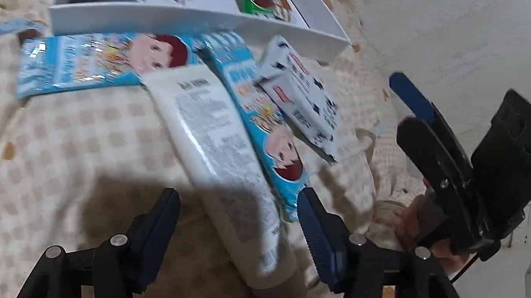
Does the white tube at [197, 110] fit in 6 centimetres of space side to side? yes
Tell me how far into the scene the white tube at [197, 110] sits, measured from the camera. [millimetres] about 125 millimetres
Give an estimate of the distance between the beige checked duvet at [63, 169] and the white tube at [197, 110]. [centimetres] about 7.8 centimetres
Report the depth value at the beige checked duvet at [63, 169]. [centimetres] about 9.5 centimetres
